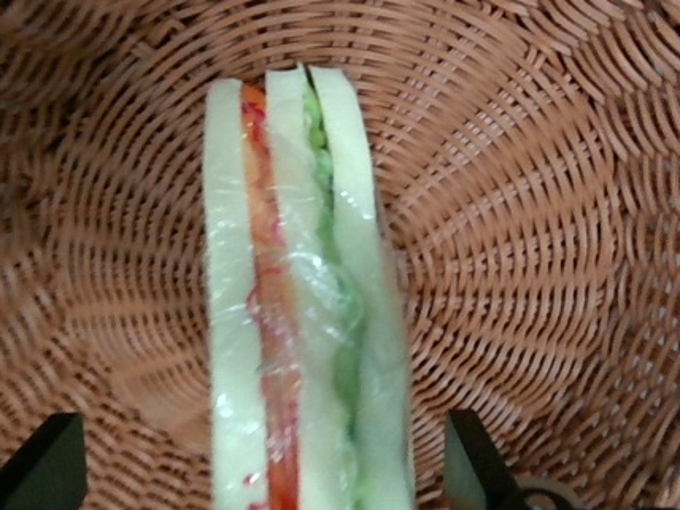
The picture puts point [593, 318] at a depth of 23.9 cm.
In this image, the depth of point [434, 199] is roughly 22.1 cm.
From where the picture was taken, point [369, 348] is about 15.6 cm away.
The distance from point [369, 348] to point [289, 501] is 4.0 cm.
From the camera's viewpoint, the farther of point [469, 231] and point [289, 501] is point [469, 231].
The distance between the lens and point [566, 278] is 23.1 cm.
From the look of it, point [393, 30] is 19.9 cm from the camera.
